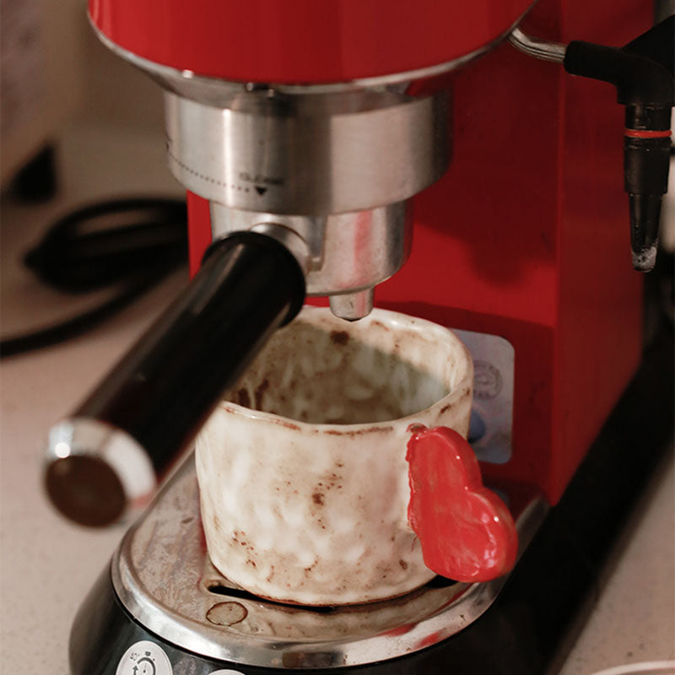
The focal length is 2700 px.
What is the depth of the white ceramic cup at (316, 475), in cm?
83.9
